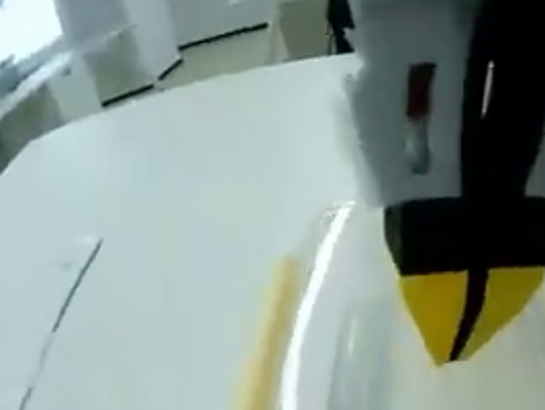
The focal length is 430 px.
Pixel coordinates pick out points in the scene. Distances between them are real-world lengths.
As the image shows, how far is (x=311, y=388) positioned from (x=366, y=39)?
0.20 meters

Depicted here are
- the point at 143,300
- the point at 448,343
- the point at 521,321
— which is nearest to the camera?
the point at 448,343

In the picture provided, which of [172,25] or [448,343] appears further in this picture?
[172,25]

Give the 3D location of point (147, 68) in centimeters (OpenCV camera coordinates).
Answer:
(-127.2, -131.1, 389.5)

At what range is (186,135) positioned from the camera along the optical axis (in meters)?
0.60

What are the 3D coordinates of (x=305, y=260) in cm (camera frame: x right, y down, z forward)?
(2.4, 4.1, 32.0)

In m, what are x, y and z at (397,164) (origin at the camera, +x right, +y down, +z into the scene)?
(0.029, -0.010, 0.100)

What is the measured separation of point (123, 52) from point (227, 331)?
160.18 inches

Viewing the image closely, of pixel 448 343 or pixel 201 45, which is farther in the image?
pixel 201 45

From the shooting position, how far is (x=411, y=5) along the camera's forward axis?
83 millimetres

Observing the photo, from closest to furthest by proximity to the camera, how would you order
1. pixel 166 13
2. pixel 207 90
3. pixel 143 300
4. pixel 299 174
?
pixel 143 300 < pixel 299 174 < pixel 207 90 < pixel 166 13

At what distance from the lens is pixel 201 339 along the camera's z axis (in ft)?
0.95

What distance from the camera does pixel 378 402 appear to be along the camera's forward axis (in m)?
0.21

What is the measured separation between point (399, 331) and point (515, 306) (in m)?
0.14

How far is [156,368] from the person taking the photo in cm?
28.5

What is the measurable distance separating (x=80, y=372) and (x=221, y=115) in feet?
1.34

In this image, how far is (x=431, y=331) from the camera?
0.12 meters

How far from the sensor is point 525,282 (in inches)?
4.40

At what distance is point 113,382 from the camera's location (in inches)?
11.36

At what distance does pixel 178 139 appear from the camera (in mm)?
598

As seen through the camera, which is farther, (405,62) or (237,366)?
(237,366)

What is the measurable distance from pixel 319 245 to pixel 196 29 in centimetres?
484.1

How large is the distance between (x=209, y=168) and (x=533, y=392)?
1.320ft
